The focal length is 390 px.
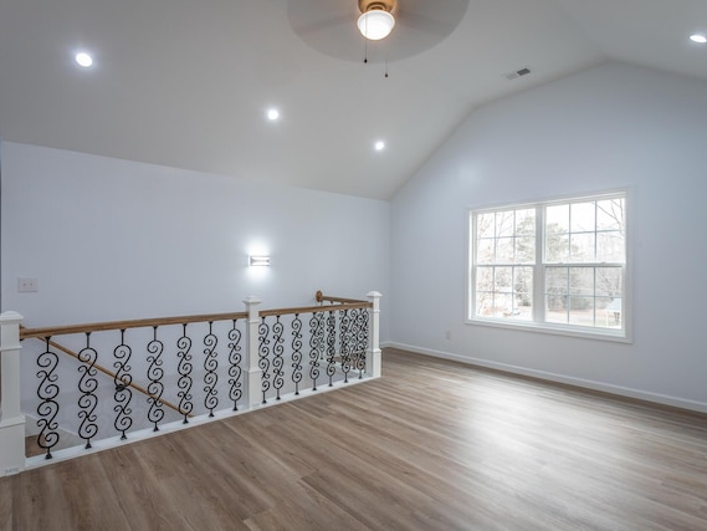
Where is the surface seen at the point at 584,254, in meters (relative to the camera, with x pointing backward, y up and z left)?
(-4.71, 0.13, -2.73)

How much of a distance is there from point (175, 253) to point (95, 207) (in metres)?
0.94

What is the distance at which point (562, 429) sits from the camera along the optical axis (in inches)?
134

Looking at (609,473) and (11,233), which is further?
(11,233)

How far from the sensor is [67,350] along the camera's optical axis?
371cm

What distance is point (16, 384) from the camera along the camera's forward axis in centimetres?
259

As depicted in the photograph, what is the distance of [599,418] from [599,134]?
9.97 feet

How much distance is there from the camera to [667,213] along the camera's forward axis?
13.3 feet

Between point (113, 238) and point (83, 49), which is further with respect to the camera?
point (113, 238)

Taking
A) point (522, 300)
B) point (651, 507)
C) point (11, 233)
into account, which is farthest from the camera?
point (522, 300)

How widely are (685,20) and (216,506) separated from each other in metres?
4.42

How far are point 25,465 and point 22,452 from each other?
10 centimetres

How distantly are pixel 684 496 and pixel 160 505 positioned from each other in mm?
3160

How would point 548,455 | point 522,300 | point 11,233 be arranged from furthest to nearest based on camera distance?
point 522,300
point 11,233
point 548,455

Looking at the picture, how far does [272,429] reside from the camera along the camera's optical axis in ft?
10.8

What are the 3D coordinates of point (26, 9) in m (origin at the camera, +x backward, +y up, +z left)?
(-2.72, 1.85, 2.36)

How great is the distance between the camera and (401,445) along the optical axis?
3.04 m

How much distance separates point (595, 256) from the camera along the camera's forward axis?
15.1ft

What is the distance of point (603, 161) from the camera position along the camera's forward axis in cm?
448

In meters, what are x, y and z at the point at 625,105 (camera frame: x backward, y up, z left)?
(-4.30, 1.73, -2.93)

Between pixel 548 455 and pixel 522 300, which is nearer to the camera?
pixel 548 455

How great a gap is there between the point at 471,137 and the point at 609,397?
12.1ft

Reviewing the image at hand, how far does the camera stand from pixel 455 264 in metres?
5.85
